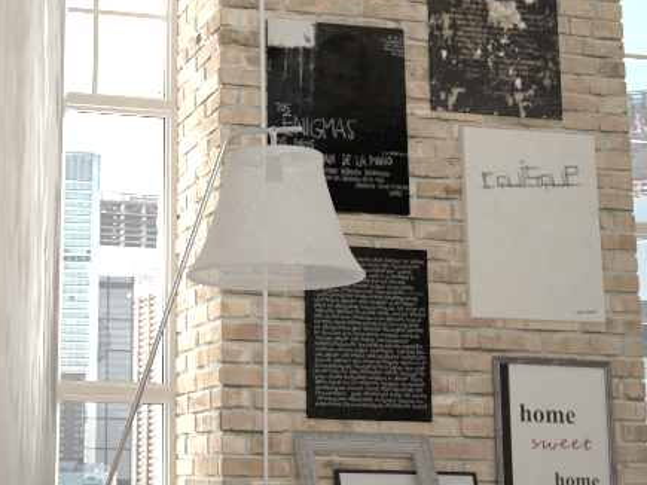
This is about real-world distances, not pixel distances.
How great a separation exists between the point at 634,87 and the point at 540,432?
2087 millimetres

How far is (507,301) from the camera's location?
555cm

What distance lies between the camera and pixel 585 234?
5730mm

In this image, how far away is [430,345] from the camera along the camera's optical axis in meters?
5.43

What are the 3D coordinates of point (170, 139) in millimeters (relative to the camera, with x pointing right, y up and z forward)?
(-675, 459, 5874)

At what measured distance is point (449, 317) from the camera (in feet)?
18.0

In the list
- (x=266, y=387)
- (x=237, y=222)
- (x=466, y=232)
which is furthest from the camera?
(x=466, y=232)

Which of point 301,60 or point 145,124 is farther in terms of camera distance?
point 145,124

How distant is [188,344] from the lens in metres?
5.54

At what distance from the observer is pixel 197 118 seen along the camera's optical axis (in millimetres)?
5584

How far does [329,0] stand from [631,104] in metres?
1.94

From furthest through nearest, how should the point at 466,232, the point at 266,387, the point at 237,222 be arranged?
the point at 466,232
the point at 266,387
the point at 237,222

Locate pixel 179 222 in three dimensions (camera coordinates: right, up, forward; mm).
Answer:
(-623, 87, 5763)

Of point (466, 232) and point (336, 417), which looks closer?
point (336, 417)

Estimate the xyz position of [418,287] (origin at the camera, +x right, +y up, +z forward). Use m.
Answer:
(0.36, -0.18, 5.43)

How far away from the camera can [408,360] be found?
5354mm

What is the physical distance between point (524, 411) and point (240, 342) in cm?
119

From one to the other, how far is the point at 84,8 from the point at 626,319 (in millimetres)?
2650

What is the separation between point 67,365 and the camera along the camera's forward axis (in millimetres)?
5571

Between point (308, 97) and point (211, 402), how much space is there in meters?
1.28

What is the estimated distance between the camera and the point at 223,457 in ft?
16.5

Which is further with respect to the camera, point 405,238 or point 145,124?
point 145,124

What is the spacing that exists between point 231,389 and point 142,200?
1.13m
